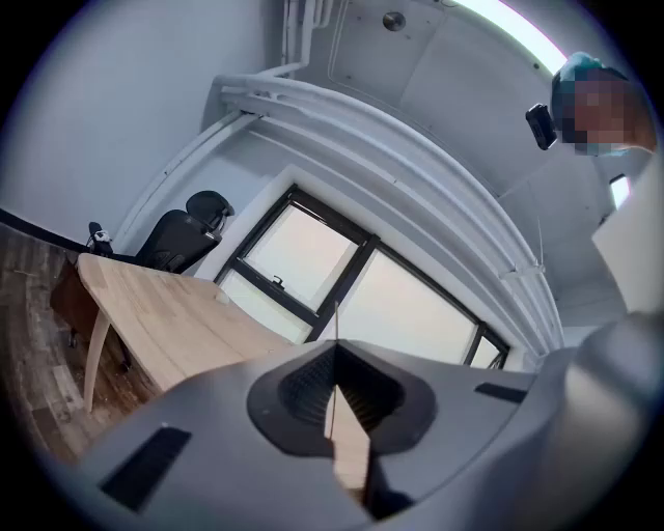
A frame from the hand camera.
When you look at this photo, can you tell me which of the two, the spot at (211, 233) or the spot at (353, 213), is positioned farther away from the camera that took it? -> The spot at (353, 213)
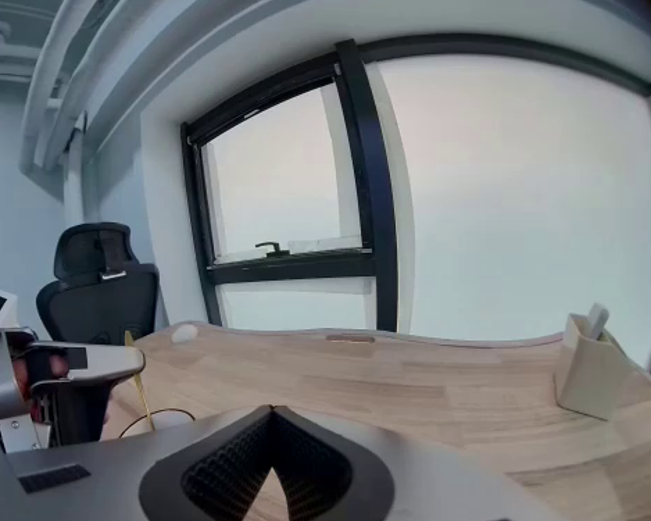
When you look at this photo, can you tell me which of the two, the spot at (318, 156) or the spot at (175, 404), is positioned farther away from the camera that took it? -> The spot at (318, 156)
